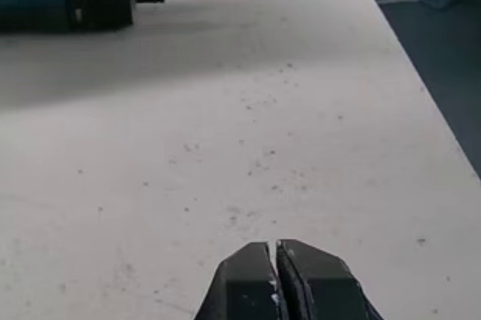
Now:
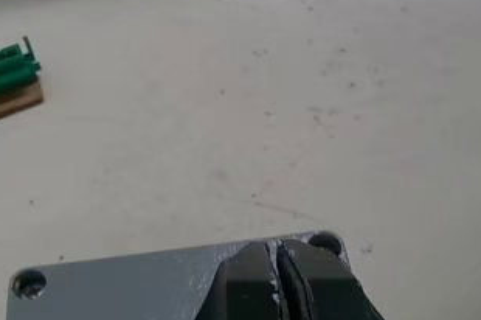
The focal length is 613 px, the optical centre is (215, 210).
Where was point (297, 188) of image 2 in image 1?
[199, 289]
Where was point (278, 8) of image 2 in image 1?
[217, 104]
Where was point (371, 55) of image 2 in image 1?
[300, 159]
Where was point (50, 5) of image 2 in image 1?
out of view
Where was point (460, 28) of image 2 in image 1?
[392, 139]
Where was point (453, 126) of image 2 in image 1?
[368, 238]
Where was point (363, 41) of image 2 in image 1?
[295, 144]
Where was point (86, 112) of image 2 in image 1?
[8, 192]
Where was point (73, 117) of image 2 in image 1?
out of view
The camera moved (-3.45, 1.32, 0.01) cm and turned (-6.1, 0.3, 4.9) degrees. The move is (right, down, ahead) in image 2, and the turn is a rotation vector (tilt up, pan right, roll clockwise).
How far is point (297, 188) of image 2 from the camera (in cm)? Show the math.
Same point in image 1: (199, 289)
Lens distortion: small
Without the rotation = (199, 289) rotated by (6.1, -0.3, -4.9) degrees = (200, 225)
Parallax in x = 200 − 297 = -97 px
Pixels from centre = 200 − 215 = -15 px
Depth = (focal length × move right − pixels from centre × move ahead) ÷ parallax = (613 × (-3.45) − (-15) × 0.01) ÷ (-97) = (-2114.85 − (-0.15)) ÷ (-97) = -2114.7 ÷ (-97) = 21.8 cm
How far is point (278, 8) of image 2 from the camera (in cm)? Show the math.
Same point in image 1: (217, 104)
Lens distortion: small
Without the rotation = (217, 104) rotated by (6.1, -0.3, -4.9) degrees = (202, 36)
Parallax in x = 202 − 278 = -76 px
Pixels from centre = 202 − 215 = -13 px
Depth = (focal length × move right − pixels from centre × move ahead) ÷ parallax = (613 × (-3.45) − (-13) × 0.01) ÷ (-76) = (-2114.85 − (-0.13)) ÷ (-76) = -2114.72 ÷ (-76) = 27.8 cm
